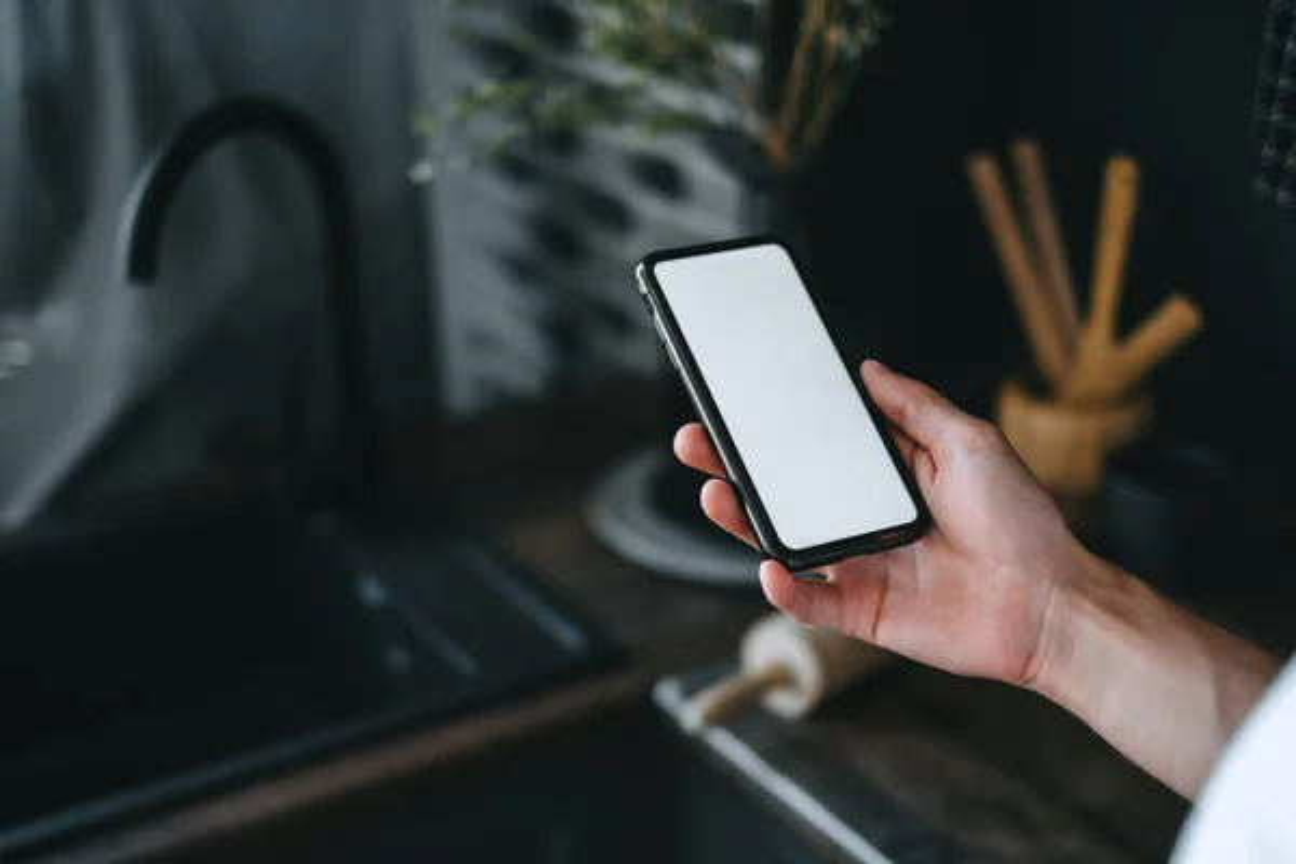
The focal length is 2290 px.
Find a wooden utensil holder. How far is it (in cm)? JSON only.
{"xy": [1068, 435], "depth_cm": 177.3}
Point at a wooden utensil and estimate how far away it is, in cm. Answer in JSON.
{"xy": [1104, 281], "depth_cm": 175.9}
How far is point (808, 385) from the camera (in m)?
1.39
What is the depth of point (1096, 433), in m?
1.77
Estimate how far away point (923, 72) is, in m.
1.89
